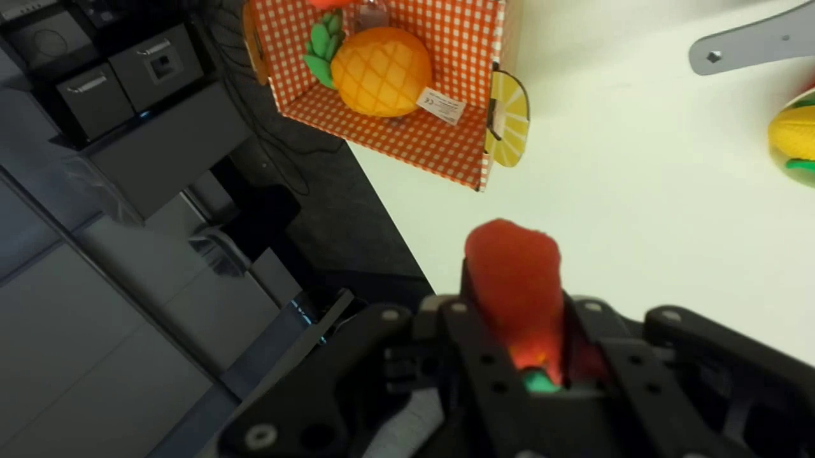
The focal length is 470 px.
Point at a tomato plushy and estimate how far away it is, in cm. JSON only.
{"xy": [510, 257], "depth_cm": 14.3}
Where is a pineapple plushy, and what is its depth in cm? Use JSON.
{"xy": [382, 73], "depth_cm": 44.2}
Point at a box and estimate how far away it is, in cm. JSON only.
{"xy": [458, 38], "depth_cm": 44.6}
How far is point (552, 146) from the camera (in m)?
0.481
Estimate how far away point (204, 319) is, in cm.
265.8
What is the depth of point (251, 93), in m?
2.249
